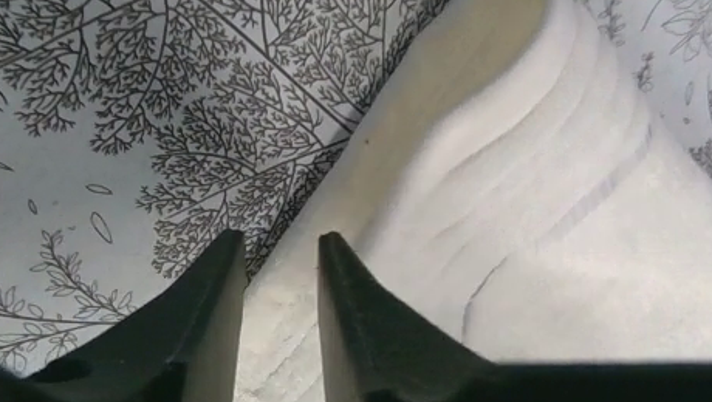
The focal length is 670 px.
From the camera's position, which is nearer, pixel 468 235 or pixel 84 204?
pixel 84 204

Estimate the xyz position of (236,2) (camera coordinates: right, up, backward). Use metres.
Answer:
(-0.026, 0.043, -0.141)

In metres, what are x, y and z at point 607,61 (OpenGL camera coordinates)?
(0.071, 0.040, -0.194)

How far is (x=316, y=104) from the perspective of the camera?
16.4 cm

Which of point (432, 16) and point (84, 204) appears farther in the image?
point (432, 16)

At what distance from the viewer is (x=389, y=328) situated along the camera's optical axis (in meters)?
0.092

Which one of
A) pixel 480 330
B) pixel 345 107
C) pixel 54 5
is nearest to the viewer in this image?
pixel 54 5

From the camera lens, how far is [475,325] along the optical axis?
8.89 inches

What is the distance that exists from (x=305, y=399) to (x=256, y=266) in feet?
0.162

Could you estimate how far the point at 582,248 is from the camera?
228 mm

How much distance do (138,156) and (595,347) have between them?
0.195m

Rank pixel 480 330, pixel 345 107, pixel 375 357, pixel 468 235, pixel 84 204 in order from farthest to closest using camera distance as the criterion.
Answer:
pixel 480 330 > pixel 468 235 > pixel 345 107 > pixel 84 204 > pixel 375 357

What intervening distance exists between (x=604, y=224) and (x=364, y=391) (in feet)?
0.567

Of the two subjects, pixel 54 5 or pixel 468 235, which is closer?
pixel 54 5

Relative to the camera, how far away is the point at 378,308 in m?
0.101

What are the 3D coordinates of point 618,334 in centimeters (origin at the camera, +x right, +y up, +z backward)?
(9.9, -5.1, -26.8)

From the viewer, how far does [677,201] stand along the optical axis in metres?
0.237

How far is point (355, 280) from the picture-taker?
11.2 cm

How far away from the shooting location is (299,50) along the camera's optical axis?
155mm

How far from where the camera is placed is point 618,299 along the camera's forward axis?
0.837 ft

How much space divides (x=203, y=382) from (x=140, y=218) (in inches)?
2.64

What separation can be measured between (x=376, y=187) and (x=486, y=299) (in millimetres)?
69

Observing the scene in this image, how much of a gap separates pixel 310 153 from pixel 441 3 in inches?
2.02
